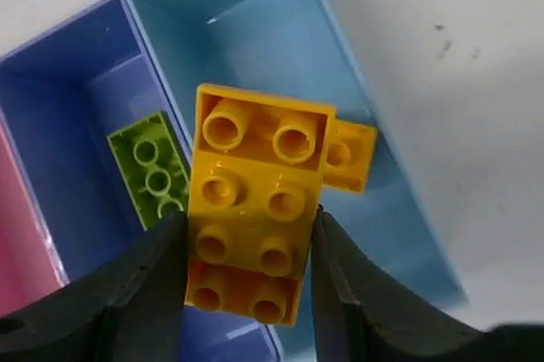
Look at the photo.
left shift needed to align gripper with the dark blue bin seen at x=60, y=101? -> yes
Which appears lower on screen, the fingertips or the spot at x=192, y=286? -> the spot at x=192, y=286
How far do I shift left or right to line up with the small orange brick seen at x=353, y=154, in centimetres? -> right: 4 centimetres
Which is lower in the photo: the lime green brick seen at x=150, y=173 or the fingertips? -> the fingertips
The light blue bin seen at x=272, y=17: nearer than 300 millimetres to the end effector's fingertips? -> yes
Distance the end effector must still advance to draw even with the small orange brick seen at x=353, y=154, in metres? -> around 0.08 metres
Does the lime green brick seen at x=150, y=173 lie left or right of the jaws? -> left
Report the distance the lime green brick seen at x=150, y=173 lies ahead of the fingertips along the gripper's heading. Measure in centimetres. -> around 9 centimetres
